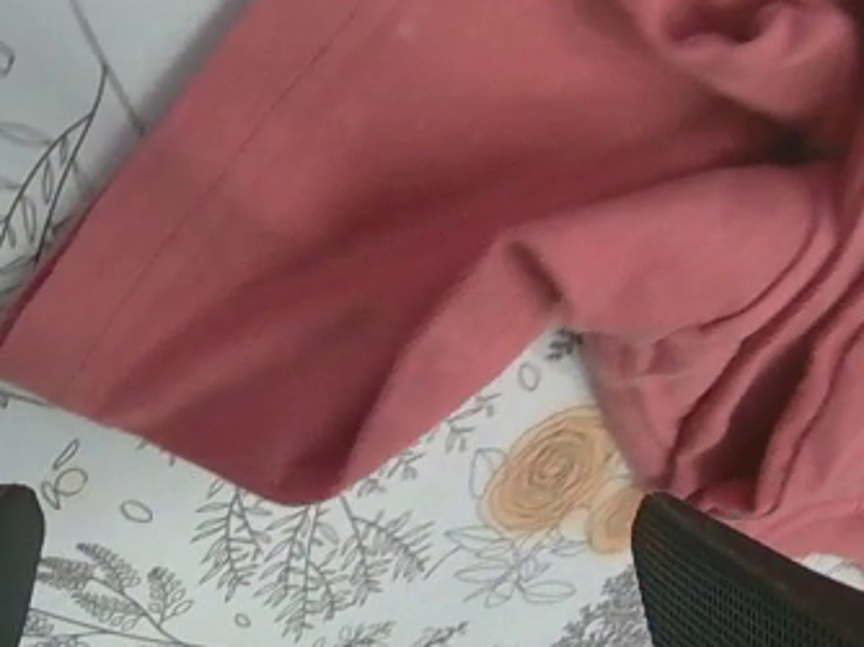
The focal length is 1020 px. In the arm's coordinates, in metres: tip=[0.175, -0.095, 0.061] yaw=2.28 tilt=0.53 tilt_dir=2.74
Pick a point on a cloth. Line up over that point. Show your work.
Cloth: at (578, 71)
Going straight down, the gripper lands at: (231, 377)
Gap right in the image: about 0.071 m
Gap up in the image: about 0.040 m
Image right, in the arm's axes = (cos(yaw), sin(yaw)) = (cos(2.28), sin(2.28)) = (-0.651, 0.759)
Image up, in the arm's axes = (-sin(yaw), cos(yaw)) = (-0.759, -0.651)
Move = gap right * image right + gap up * image up = 0.071 * (-0.651, 0.759) + 0.040 * (-0.759, -0.651) = (-0.077, 0.028) m
New position = tip + move = (0.175, -0.095) + (-0.077, 0.028) = (0.098, -0.067) m
Length of the move = sqrt((-0.077)^2 + 0.028^2) = 0.082 m
Lined up to begin with (within 0.02 m)? 0.082 >= 0.02, so no
